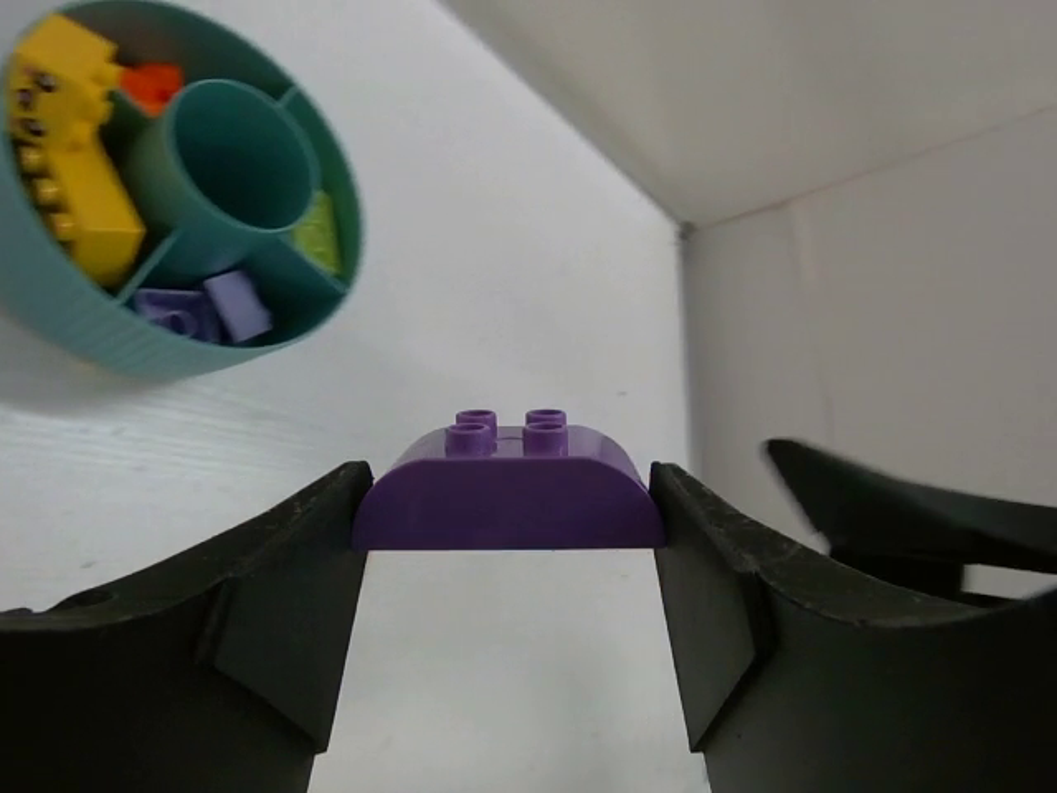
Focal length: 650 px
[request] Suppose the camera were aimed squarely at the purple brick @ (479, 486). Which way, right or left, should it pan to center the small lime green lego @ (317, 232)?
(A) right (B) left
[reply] B
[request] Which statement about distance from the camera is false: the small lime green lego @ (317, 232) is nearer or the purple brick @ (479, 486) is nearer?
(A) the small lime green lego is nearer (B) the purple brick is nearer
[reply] A
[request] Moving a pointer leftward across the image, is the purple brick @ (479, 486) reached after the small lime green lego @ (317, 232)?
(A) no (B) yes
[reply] A
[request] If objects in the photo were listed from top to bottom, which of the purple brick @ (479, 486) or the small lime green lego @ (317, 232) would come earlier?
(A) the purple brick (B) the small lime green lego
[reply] B
